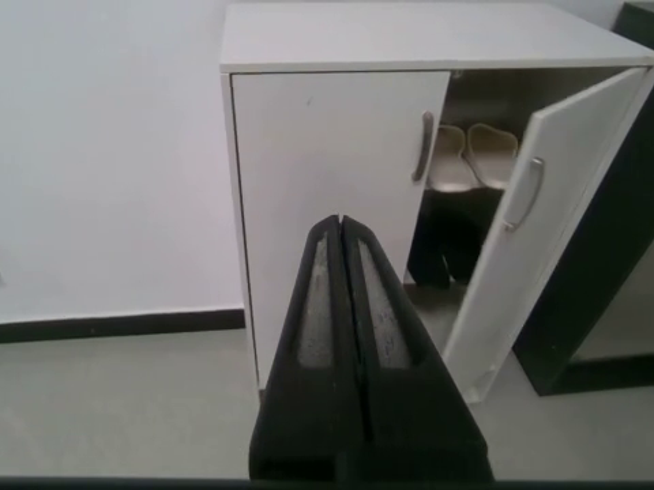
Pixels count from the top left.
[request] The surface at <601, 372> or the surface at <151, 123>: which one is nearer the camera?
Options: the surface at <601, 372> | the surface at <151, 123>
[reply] the surface at <151, 123>
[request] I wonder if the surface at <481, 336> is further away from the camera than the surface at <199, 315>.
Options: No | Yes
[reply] No
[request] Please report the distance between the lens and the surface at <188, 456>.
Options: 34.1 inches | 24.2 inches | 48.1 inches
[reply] 34.1 inches
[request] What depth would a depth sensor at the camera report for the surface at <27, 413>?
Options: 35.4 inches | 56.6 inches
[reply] 35.4 inches
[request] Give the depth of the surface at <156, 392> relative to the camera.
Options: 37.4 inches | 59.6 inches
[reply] 37.4 inches
